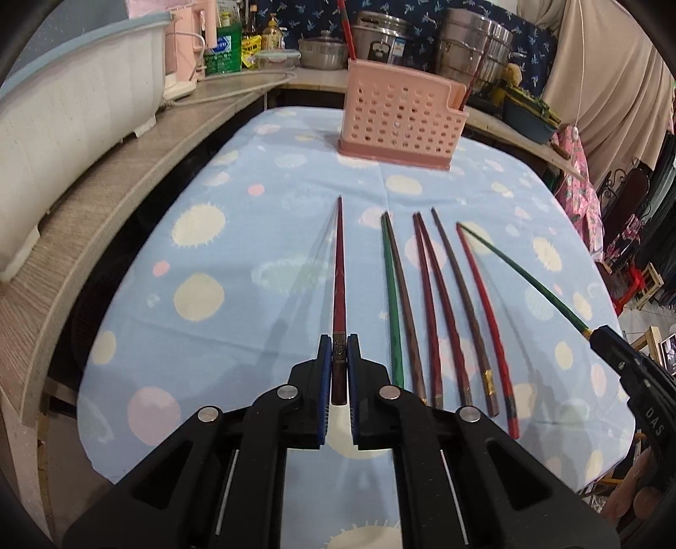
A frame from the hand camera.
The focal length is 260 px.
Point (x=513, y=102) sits 23 inches from the camera.
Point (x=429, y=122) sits 12 inches from the camera.
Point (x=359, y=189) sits 12 inches from the camera.
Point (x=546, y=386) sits 7 inches from the camera.
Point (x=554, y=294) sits 10 inches from the camera.
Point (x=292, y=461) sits 5 inches from the camera.
